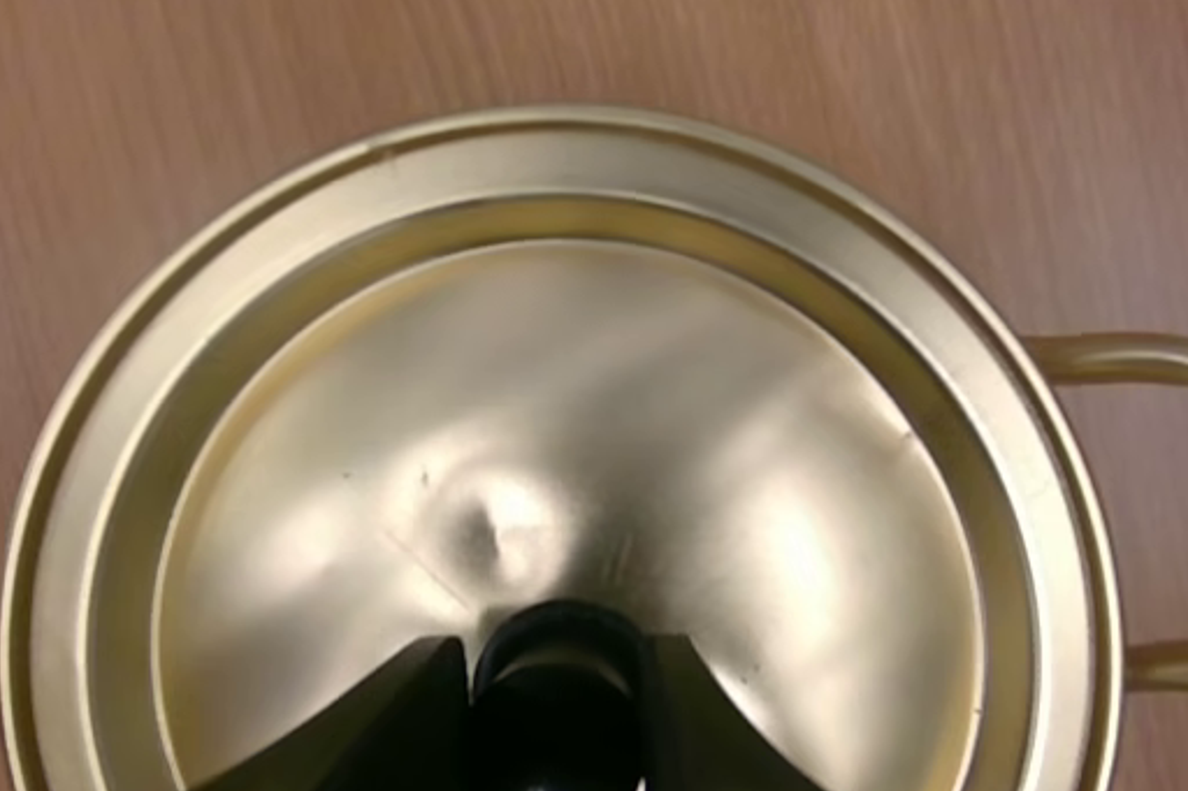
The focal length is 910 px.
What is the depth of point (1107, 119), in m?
0.203
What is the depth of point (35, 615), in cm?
14.5
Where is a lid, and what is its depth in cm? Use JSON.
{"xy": [504, 360], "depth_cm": 14.8}
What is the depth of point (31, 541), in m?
0.144
